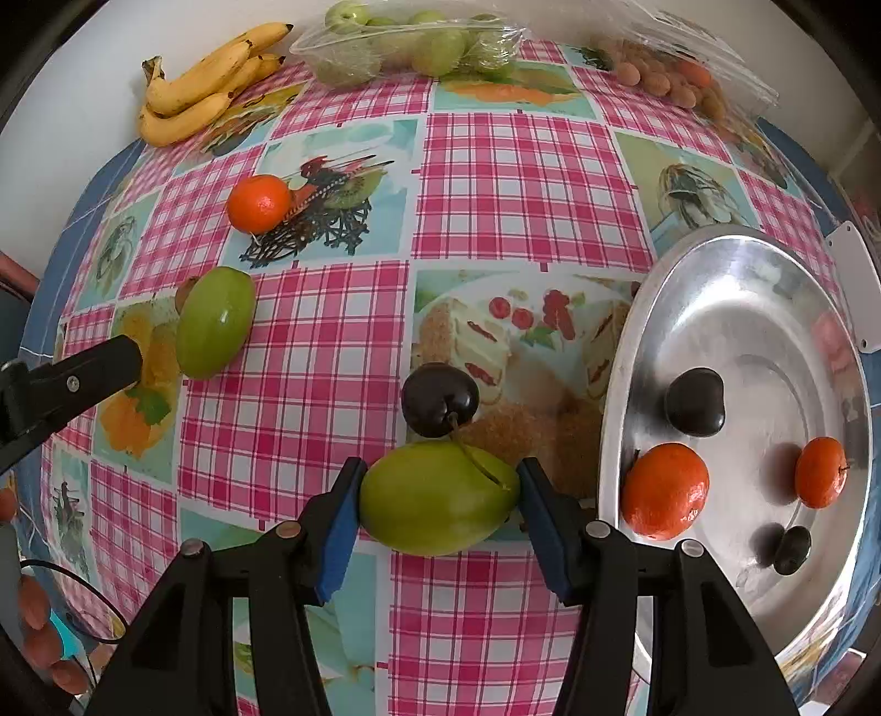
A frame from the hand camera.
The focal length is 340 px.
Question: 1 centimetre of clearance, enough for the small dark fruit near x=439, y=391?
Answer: Nope

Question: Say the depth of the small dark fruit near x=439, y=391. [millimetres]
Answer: 115 millimetres

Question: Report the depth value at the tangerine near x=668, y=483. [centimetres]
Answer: 9.2 centimetres

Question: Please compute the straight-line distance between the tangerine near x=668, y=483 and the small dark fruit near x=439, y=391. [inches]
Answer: 3.4 inches

